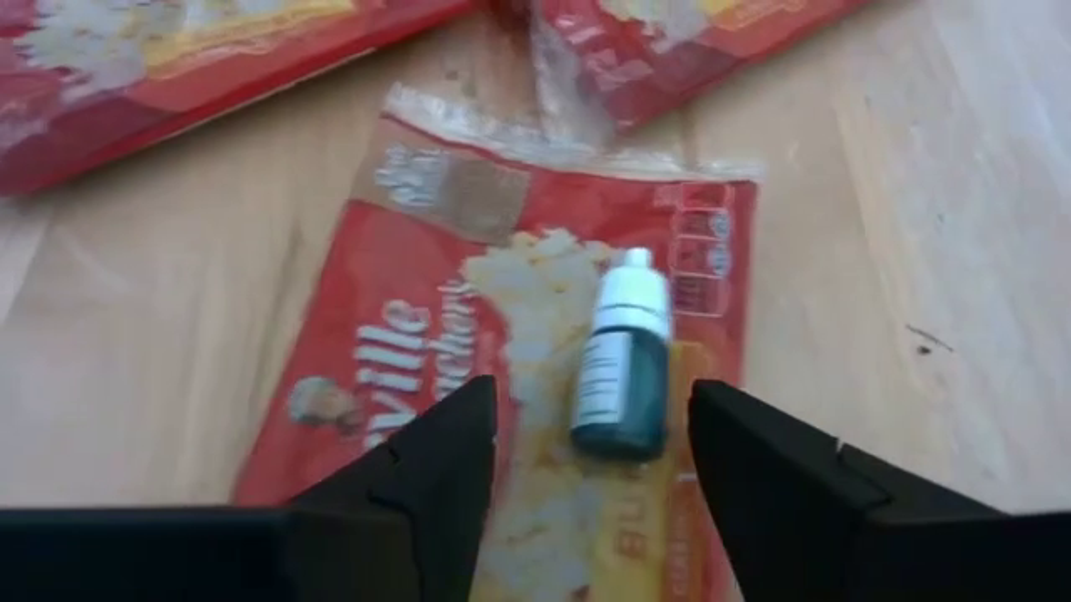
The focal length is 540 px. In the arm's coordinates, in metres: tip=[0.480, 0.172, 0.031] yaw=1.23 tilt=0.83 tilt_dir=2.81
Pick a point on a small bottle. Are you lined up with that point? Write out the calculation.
Small bottle: at (623, 383)
Going straight down, the gripper lands at: (590, 396)
Gap right in the picture ≈ 0.006 m
Gap up in the picture ≈ 0.000 m
Picture right, in the arm's axes = (cos(yaw), sin(yaw)) = (cos(1.23), sin(1.23)) = (0.334, 0.942)
Picture up, in the arm's axes = (-sin(yaw), cos(yaw)) = (-0.942, 0.334)
Move = gap right * picture right + gap up * picture up = 0.006 * (0.334, 0.942) + 0.000 * (-0.942, 0.334) = (0.002, 0.006) m
New position = tip + move = (0.480, 0.172) + (0.002, 0.006) = (0.482, 0.178) m
Length of the move = sqrt(0.002^2 + 0.006^2) = 0.006 m
Lined up (within 0.02 m)? 0.006 < 0.02, so yes
